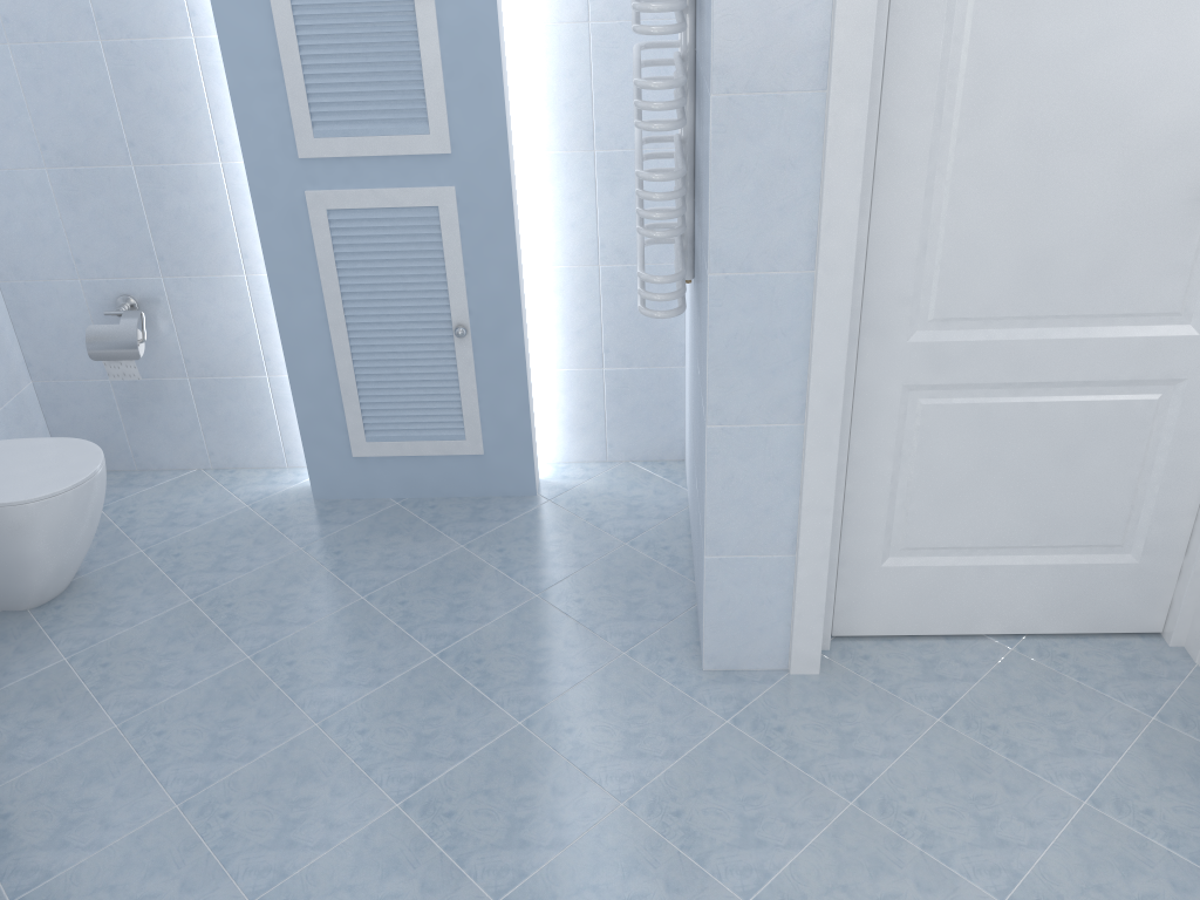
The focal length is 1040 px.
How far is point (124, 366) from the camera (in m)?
3.08
